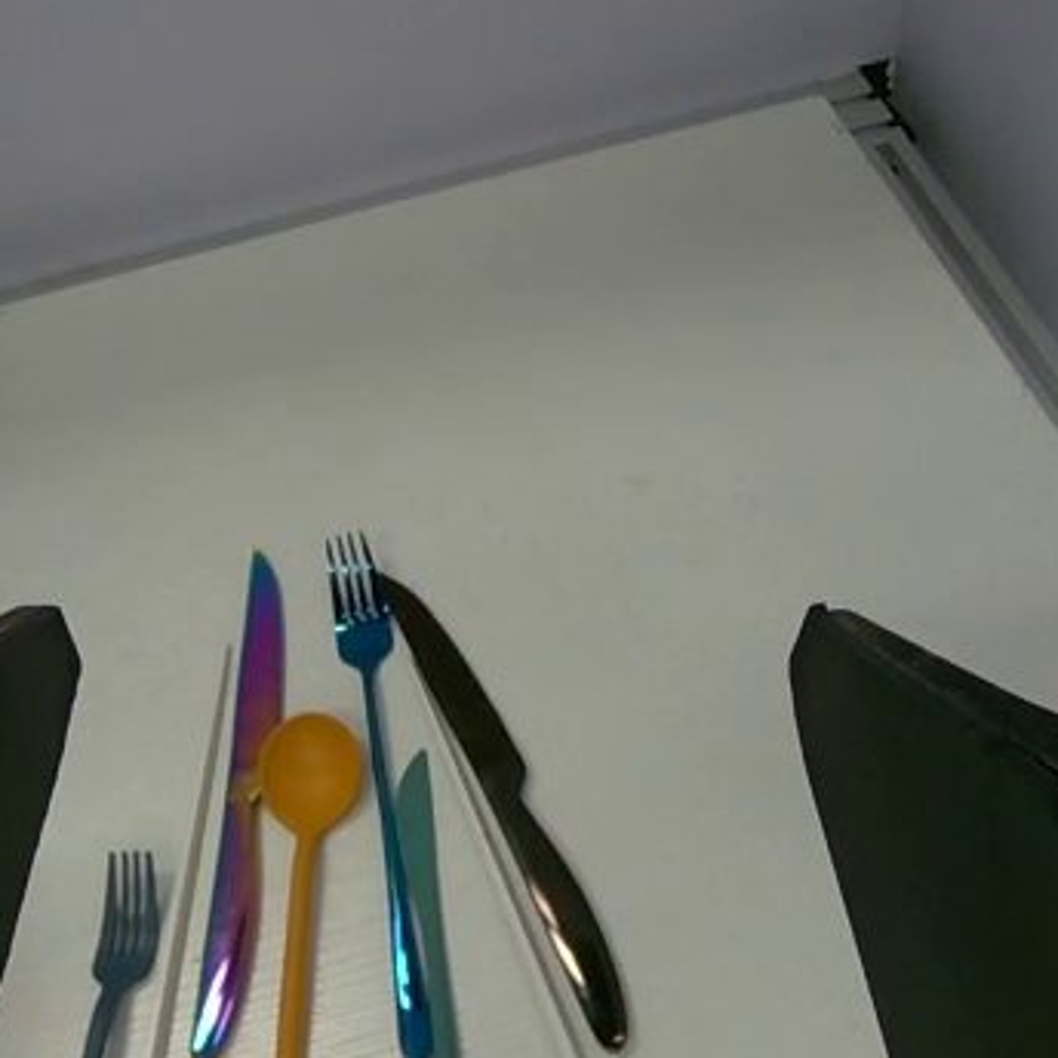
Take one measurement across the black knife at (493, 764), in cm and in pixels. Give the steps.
Physical span ≈ 19.7 cm
Edges: (408, 588), (626, 1039)
Span in pixels = √((626 − 408)² + (1039 − 588)²) = 501 px
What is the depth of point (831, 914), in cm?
40.4
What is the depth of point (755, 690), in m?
0.462
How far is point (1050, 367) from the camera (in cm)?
55.6
